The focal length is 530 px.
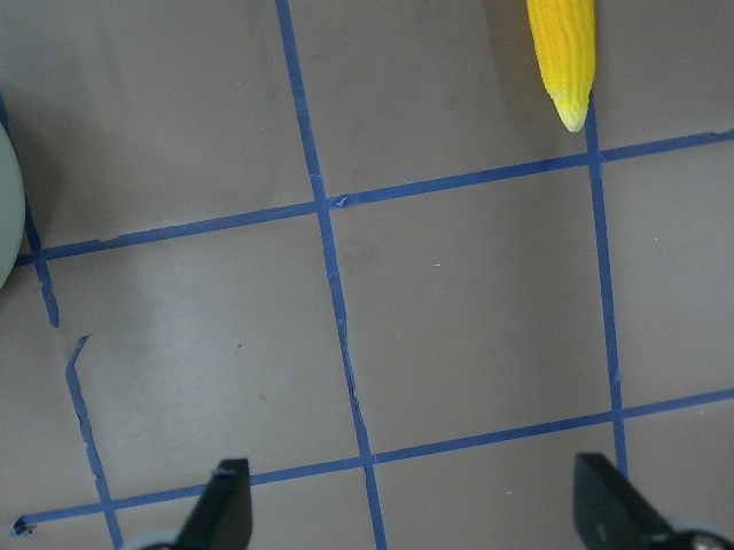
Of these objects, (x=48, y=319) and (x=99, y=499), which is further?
(x=99, y=499)

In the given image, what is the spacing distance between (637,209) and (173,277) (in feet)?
1.337

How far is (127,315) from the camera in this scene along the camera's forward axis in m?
0.464

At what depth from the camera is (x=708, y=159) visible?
1.509 ft

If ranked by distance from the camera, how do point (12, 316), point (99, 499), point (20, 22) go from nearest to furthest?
1. point (20, 22)
2. point (12, 316)
3. point (99, 499)

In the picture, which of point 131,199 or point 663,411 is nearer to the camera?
point 131,199

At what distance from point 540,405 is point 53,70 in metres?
0.507

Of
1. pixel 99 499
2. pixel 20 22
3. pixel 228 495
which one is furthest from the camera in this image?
pixel 99 499

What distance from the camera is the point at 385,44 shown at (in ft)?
1.416

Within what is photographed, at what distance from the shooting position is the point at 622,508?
11.7 centimetres

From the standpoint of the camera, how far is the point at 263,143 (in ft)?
1.451

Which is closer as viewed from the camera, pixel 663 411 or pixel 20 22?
pixel 20 22

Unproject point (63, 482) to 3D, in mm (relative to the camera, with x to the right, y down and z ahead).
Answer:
(-282, 191, 490)

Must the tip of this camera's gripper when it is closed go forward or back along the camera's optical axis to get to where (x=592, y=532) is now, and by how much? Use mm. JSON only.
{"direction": "back", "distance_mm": 27}

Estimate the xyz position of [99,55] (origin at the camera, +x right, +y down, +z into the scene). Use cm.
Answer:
(-21.5, -17.7, 42.4)

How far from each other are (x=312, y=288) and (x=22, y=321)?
0.253 m

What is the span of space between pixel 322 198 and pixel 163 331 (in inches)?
7.19

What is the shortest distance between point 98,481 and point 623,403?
1.622 ft

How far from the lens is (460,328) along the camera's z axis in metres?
0.478

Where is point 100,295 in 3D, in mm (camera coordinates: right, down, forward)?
(-232, 16, 459)

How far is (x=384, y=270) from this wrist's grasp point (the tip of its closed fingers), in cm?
31.2

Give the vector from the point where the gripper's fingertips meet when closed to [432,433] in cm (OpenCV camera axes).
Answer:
(4.8, 8.9, 33.6)

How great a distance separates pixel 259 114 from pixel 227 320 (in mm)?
178

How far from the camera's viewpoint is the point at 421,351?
0.481 meters

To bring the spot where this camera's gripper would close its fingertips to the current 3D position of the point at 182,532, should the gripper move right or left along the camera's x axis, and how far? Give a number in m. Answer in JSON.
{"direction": "left", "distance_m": 0.052}

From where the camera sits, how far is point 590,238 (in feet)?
1.537

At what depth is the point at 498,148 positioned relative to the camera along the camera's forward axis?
0.451m
